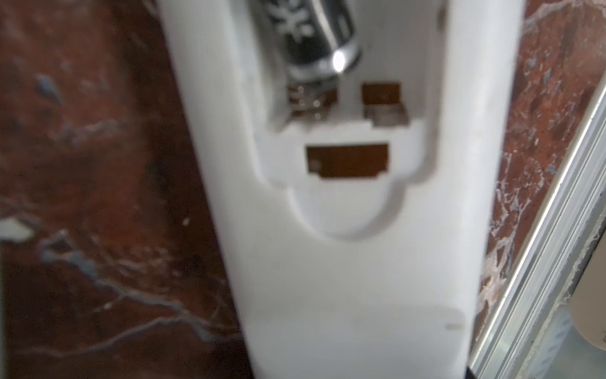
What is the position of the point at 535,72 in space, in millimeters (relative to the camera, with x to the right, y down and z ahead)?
(80, -38, 103)

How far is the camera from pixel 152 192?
0.068m

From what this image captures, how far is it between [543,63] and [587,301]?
6.33 inches

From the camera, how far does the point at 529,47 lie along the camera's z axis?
0.097 metres

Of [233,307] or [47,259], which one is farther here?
[233,307]

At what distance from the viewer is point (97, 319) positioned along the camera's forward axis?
0.240ft

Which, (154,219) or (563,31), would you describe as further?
(563,31)

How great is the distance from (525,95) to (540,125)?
0.064 feet

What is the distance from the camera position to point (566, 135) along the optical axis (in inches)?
4.99

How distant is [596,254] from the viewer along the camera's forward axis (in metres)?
0.176

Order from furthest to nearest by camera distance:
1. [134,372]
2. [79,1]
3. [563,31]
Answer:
[563,31], [134,372], [79,1]

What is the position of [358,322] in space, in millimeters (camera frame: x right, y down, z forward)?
(11, 23, 61)

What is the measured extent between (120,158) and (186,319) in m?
0.037

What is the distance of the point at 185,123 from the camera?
66 mm

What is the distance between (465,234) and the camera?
51 mm

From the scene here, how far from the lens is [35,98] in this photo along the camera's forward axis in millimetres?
56

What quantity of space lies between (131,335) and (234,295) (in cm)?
2.8
